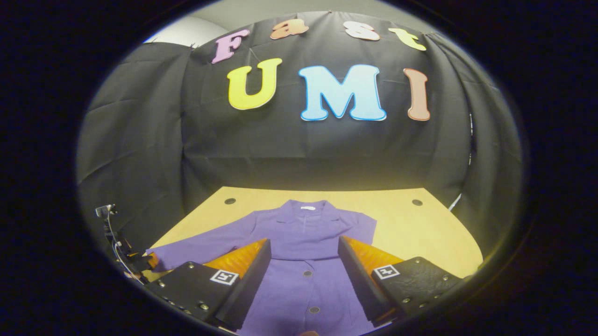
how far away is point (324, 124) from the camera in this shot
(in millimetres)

601 mm

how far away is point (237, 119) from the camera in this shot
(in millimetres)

659 mm

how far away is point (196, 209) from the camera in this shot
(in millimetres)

534 mm

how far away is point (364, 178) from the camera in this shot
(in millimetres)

660 mm

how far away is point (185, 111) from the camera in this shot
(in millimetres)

687 mm

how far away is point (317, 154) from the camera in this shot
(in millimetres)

654 mm

